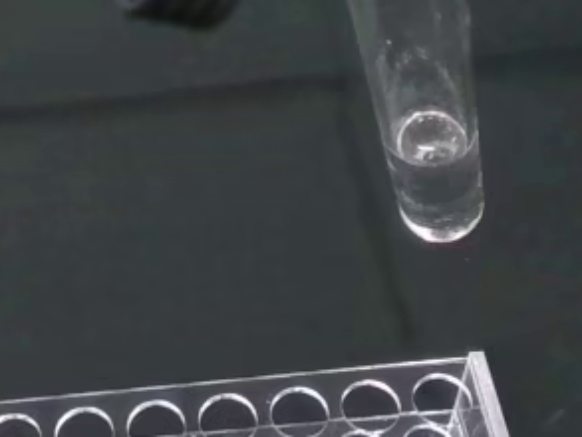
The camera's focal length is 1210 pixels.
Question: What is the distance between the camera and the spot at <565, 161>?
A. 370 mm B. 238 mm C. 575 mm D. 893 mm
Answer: C. 575 mm

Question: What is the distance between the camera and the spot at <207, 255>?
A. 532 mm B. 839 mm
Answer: A. 532 mm

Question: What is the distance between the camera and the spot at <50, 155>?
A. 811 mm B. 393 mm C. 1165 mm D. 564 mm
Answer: D. 564 mm

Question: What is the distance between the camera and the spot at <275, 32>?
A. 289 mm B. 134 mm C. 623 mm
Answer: C. 623 mm

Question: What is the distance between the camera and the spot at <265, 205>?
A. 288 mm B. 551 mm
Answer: B. 551 mm

